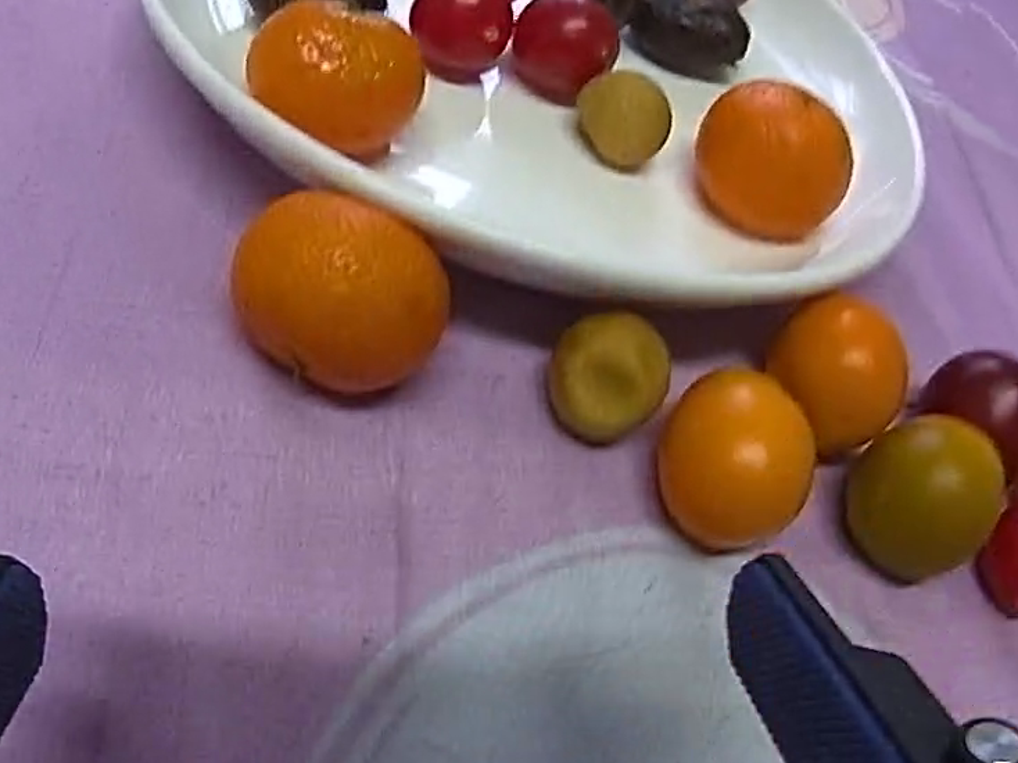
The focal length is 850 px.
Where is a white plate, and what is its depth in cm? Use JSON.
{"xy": [493, 171], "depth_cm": 22.0}
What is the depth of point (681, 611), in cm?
16.4
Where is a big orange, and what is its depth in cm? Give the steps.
Position in the image: (339, 290)
Edges: (243, 234), (434, 349)
Size in the image = √((434 − 243)² + (349 − 234)²) = 223 px
Actual size ≈ 4.3 cm
Depth = focal length × actual size ÷ size in the image = 850 × 4.3 ÷ 223 = 16.4 cm
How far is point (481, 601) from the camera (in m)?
0.159
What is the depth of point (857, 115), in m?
0.255
